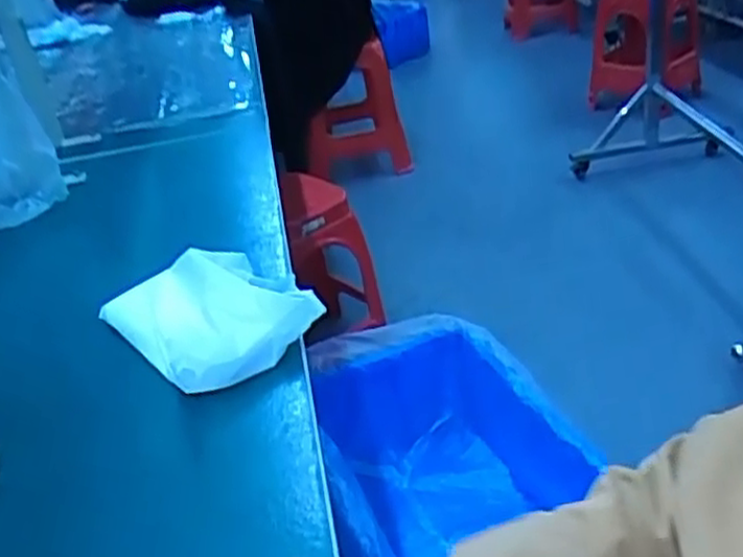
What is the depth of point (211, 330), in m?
0.677
